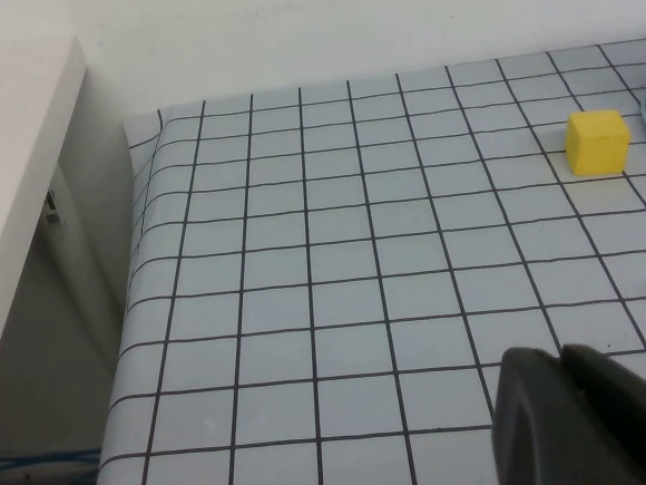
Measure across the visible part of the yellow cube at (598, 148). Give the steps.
True span ≈ 4.9 cm
Edge pixels: (598, 112), (598, 174)
Span in pixels = 174 − 112 = 62 px
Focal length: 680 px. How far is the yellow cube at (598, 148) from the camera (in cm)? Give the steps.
Distance = focal length × true span ÷ span in pixels = 680 × 4.9 ÷ 62 = 53.7 cm
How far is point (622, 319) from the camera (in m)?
0.43
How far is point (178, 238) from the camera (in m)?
0.55
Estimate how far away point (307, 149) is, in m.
0.62
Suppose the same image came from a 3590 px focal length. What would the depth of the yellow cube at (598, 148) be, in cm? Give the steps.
Distance = focal length × true span ÷ span in pixels = 3590 × 4.9 ÷ 62 = 283.7 cm
